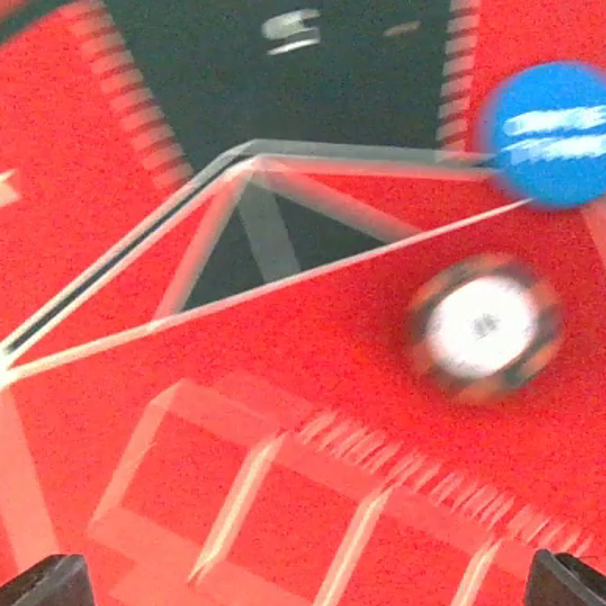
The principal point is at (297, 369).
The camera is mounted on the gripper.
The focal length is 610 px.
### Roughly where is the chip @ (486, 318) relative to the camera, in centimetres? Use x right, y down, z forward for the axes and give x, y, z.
(5.4, -1.5, 17.4)

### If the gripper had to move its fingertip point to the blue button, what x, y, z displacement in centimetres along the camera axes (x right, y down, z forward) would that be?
(8.2, -11.2, 9.8)

